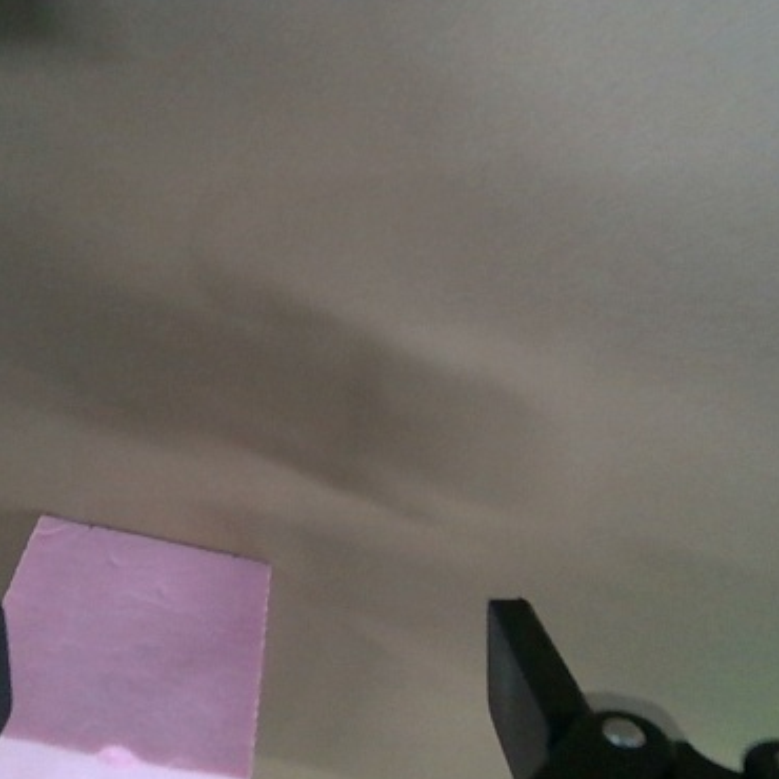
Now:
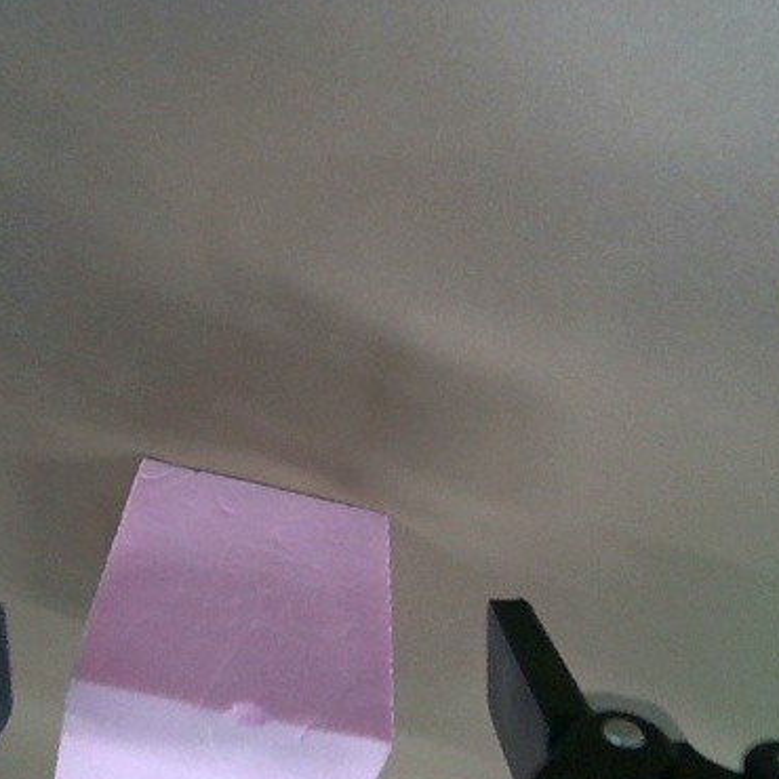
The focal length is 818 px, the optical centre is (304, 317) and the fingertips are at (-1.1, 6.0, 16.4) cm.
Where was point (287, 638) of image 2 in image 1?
[161, 685]
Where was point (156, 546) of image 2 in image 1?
[45, 599]
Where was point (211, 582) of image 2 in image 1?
[94, 632]
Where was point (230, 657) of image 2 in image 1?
[105, 703]
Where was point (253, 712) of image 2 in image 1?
[122, 754]
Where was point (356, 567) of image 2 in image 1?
[235, 616]
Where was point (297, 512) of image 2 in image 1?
[184, 564]
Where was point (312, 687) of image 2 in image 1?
[181, 730]
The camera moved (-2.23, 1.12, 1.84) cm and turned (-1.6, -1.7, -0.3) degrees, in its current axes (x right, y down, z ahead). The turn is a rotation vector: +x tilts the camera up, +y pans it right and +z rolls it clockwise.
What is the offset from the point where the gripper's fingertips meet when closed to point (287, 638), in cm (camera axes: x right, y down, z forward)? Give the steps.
Same point in image 1: (161, 685)
Lens distortion: small
Corrected for the turn = (161, 685) rotated by (1.6, 1.7, 0.3) degrees = (186, 656)
Disparity in x = 186 − 287 = -101 px
Pixels from centre = 186 − 304 = -118 px
Depth = (focal length × move right − pixels from centre × move ahead) ÷ disparity = (818 × (-2.23) − (-118) × 1.84) ÷ (-101) = (-1824.14 − (-217.12)) ÷ (-101) = -1607.02 ÷ (-101) = 15.9 cm
Right of the camera = (x − centre x) × depth ÷ focal length = (287 − 304) × 15.9 ÷ 818 = -0.3 cm
Down from the camera = (y − centre y) × depth ÷ focal length = (638 − 317) × 15.9 ÷ 818 = 6.2 cm
From the fingertips = (right, down, depth) − fingertips = (-0.3, 6.2, 15.9) − (-1.1, 6.0, 16.4) = (0.8, 0.2, -0.5) cm
Between the fingers? yes
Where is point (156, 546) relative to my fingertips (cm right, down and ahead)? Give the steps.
Same point in image 1: (45, 599)
Lens distortion: small
Corrected for the turn = (45, 599) rotated by (1.6, 1.7, 0.3) degrees = (72, 570)
Disparity in x = 72 − 156 = -84 px
Pixels from centre = 72 − 304 = -232 px
Depth = (focal length × move right − pixels from centre × move ahead) ÷ disparity = (818 × (-2.23) − (-232) × 1.84) ÷ (-84) = (-1824.14 − (-426.88)) ÷ (-84) = -1397.26 ÷ (-84) = 16.6 cm
Right of the camera = (x − centre x) × depth ÷ focal length = (156 − 304) × 16.6 ÷ 818 = -3.0 cm
Down from the camera = (y − centre y) × depth ÷ focal length = (546 − 317) × 16.6 ÷ 818 = 4.6 cm
From the fingertips = (right, down, depth) − fingertips = (-3.0, 4.6, 16.6) − (-1.1, 6.0, 16.4) = (-1.9, -1.4, 0.2) cm
Between the fingers? maybe
